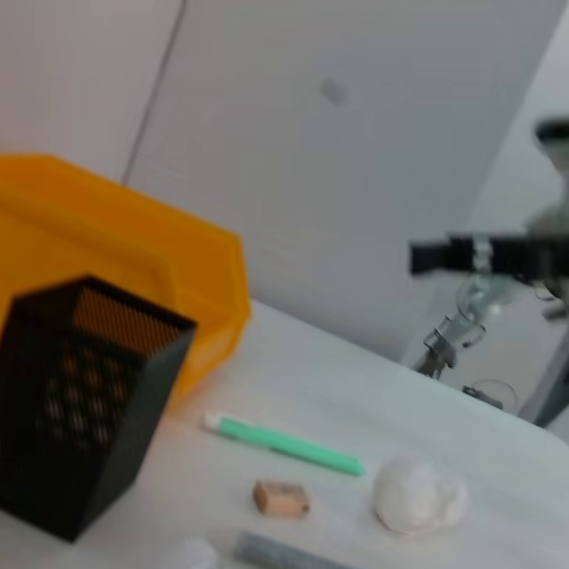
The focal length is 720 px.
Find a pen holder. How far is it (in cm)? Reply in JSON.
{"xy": [72, 416], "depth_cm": 35.0}
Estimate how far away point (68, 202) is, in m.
0.605
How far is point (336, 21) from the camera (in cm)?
82.8
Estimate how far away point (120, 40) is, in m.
0.765
